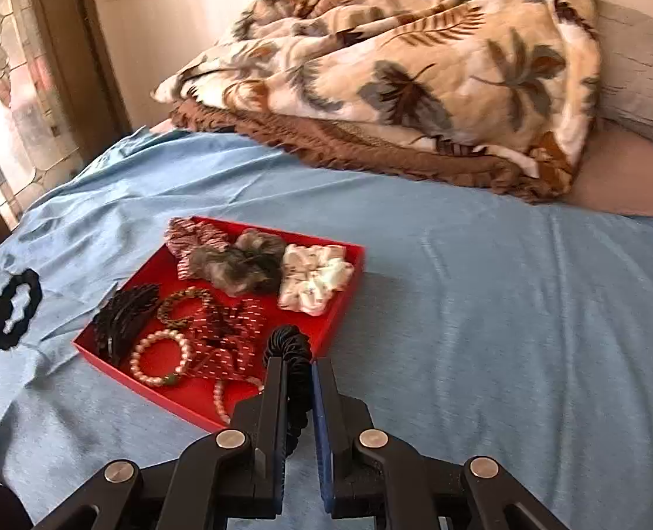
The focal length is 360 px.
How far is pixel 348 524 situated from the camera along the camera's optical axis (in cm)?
20.9

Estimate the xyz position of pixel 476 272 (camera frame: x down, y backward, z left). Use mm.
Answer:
(8, -399, -177)

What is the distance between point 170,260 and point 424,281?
30.7 cm

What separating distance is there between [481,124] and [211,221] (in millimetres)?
415

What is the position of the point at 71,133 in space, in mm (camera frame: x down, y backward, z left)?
(-456, -931, 849)

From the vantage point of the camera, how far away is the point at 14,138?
0.735 meters

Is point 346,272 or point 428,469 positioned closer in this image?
point 428,469

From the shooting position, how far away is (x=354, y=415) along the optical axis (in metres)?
0.090

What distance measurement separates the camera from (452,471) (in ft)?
0.232

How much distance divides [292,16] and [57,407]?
890 mm

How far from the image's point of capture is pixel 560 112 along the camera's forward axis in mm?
420

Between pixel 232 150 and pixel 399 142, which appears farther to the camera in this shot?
pixel 232 150

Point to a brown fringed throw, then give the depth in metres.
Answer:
[357,144], 0.581 metres

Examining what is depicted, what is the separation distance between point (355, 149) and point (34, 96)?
1.023 meters

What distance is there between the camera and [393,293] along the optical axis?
15.14 inches

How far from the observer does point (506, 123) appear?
0.469m

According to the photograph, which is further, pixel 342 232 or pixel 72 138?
pixel 72 138

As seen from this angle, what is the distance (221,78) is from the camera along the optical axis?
0.662m
